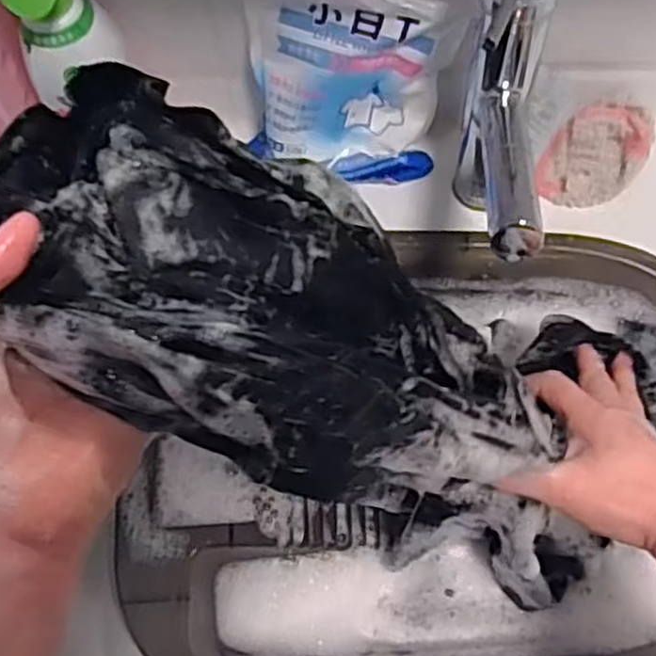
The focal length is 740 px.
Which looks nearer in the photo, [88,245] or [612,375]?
[88,245]

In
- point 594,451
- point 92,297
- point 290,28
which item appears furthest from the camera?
point 290,28

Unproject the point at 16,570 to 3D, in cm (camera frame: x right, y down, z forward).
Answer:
(-9.8, 7.7, 23.9)

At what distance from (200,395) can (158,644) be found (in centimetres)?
29.0

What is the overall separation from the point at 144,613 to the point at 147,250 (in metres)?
0.30

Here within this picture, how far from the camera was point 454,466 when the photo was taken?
33.9 cm

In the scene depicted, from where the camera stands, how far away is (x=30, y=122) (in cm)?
28.2

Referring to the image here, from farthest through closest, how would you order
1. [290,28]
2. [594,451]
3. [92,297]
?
[290,28], [594,451], [92,297]

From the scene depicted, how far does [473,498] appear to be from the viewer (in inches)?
16.90

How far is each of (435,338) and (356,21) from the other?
11.06 inches

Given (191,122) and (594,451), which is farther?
(594,451)

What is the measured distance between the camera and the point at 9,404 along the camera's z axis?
0.825ft

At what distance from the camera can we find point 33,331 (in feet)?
0.81

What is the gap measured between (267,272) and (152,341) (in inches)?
2.20

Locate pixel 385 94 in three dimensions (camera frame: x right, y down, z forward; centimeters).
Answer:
(4.4, -17.8, 57.1)

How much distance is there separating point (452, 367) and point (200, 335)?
0.15 metres

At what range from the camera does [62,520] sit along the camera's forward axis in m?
0.24

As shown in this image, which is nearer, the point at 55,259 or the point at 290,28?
the point at 55,259

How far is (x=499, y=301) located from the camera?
603mm

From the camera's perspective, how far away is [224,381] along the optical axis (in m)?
0.25

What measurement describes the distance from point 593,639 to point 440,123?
40.1 centimetres

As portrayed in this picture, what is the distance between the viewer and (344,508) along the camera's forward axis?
0.52 metres

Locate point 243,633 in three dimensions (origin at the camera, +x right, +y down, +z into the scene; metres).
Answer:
(-0.056, 0.204, 0.494)
